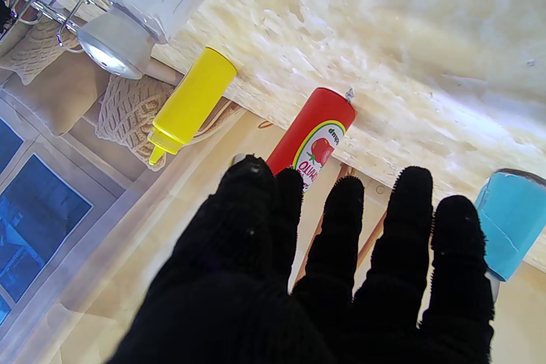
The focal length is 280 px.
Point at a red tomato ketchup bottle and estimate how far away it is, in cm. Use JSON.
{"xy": [303, 150], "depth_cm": 23.7}
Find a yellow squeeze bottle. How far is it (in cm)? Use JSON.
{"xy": [193, 100], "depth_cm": 32.6}
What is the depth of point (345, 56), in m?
0.182
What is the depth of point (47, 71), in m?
0.658
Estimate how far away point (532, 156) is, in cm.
16.2
